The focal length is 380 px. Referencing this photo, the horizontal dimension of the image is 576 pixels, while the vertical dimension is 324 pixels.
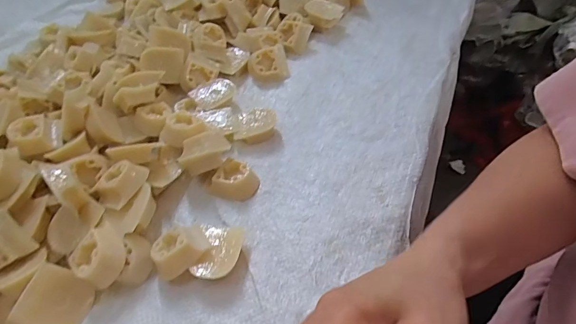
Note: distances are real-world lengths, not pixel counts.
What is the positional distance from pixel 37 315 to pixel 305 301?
0.184 meters

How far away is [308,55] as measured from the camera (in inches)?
18.82

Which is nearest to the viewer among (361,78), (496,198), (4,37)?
(496,198)

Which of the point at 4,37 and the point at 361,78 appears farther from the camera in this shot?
the point at 4,37

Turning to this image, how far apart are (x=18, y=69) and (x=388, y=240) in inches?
17.88

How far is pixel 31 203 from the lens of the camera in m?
0.312

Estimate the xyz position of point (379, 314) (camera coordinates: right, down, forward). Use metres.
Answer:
(0.042, 0.070, 0.173)

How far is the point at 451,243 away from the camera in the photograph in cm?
21.3

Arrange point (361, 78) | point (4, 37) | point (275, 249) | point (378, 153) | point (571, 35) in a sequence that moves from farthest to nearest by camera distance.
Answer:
1. point (571, 35)
2. point (4, 37)
3. point (361, 78)
4. point (378, 153)
5. point (275, 249)

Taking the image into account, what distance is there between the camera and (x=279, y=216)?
0.326 meters

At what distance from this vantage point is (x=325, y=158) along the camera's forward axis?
36.6 cm

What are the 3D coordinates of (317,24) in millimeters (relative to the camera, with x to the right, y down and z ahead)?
(40, -184, 503)

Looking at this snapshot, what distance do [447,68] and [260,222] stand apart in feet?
0.977

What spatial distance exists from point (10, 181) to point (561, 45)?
1.443 m

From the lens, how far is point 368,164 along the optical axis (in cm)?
35.6

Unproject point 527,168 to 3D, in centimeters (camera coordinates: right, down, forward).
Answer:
(16.9, 0.5, 26.6)

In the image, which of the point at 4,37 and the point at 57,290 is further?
the point at 4,37

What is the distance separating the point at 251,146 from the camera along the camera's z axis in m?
0.378

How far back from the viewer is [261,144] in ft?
1.244

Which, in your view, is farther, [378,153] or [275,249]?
[378,153]

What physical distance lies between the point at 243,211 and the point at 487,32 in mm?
1126

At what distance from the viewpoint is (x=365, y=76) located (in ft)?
1.469
